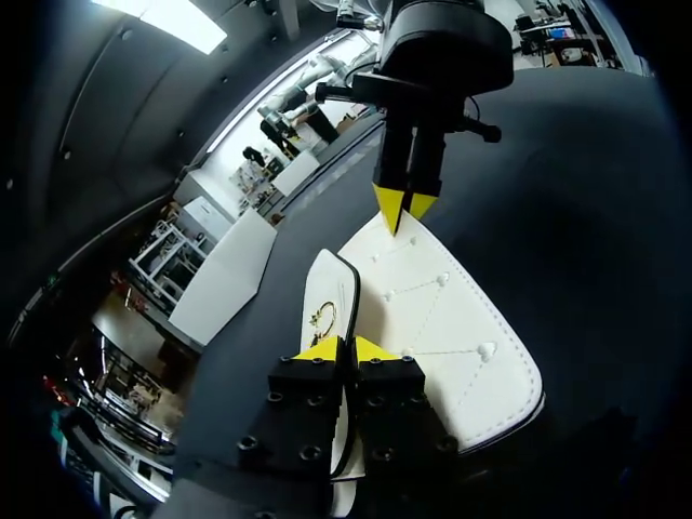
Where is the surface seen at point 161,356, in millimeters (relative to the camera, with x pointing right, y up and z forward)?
(-3109, -1663, 2657)

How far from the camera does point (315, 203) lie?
2.443 ft

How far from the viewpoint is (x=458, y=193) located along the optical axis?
0.819ft

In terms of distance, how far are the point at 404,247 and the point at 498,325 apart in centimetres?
9.4

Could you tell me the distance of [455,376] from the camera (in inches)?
3.08

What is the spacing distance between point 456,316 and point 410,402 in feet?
0.16

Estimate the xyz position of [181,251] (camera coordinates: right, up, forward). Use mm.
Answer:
(-3010, 118, 3405)

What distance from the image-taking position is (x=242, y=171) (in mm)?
4875

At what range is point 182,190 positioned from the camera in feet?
14.33

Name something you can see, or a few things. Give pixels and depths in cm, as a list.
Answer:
- gold clasp (322, 316): 16.3 cm

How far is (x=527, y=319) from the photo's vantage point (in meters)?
0.11

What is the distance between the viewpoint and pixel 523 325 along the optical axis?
0.11m

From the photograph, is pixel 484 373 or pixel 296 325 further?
pixel 296 325

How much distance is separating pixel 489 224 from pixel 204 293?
590mm

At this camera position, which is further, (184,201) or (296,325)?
(184,201)

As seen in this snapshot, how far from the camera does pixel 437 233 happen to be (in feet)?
0.77

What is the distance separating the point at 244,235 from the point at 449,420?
682 millimetres

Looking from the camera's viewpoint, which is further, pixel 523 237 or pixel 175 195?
pixel 175 195
